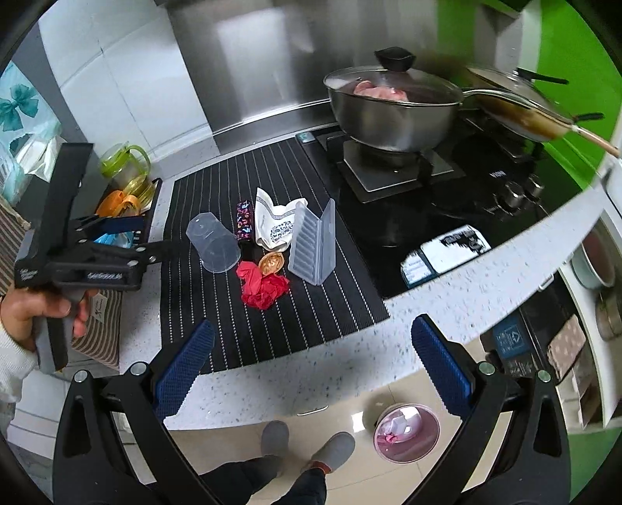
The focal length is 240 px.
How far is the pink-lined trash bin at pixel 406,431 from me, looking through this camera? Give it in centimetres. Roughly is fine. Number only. 64
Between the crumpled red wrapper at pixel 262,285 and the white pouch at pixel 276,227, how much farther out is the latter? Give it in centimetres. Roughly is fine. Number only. 7
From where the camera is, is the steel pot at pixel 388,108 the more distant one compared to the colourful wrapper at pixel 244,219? Nope.
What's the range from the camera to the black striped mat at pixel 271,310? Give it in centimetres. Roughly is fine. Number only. 29
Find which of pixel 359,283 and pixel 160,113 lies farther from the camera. pixel 160,113
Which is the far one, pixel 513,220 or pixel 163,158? pixel 163,158
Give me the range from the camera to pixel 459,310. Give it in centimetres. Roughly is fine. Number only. 25
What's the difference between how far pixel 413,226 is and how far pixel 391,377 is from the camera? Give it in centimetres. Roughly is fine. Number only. 9
